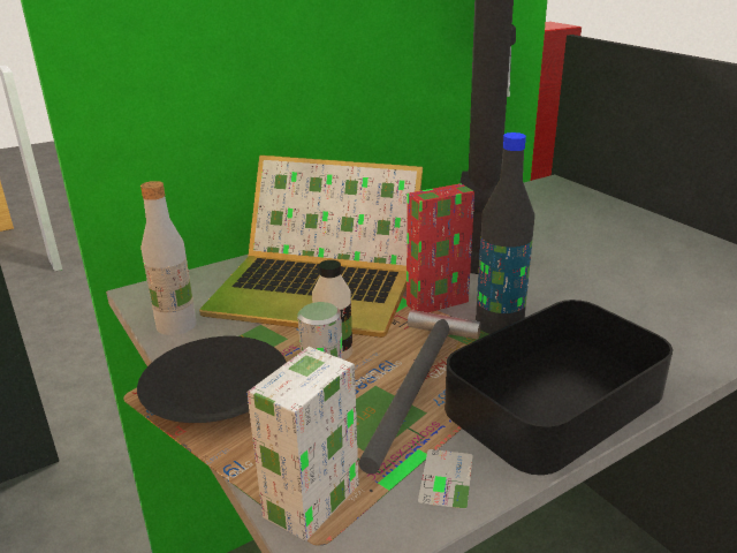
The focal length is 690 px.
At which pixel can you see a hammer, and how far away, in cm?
(413, 380), 90.3 cm

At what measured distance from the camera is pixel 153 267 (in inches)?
39.90

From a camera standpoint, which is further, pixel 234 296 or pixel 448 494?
pixel 234 296

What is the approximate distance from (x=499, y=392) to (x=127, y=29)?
0.830 m

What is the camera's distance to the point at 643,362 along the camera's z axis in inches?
36.72

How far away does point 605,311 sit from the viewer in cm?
96.2

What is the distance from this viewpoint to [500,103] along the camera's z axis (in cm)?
107.5

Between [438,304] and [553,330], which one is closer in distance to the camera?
[553,330]

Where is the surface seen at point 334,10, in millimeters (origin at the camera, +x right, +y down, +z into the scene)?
(-65, -509, 1321)

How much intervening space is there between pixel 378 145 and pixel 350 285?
1.473 feet

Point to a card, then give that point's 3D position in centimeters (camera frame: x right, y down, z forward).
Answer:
(446,479), at (8.8, 23.1, 77.6)

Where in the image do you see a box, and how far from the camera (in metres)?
(439, 247), 1.057 metres

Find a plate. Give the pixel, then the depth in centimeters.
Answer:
[206,378], 95.5 centimeters

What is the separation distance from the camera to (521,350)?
3.177 feet

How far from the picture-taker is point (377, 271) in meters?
1.211

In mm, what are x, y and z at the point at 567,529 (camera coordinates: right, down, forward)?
(516, 657, 1755)

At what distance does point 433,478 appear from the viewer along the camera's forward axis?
0.778 m

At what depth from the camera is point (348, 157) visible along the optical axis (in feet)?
4.813

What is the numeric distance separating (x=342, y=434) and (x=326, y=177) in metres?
0.638

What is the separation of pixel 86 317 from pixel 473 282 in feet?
6.679
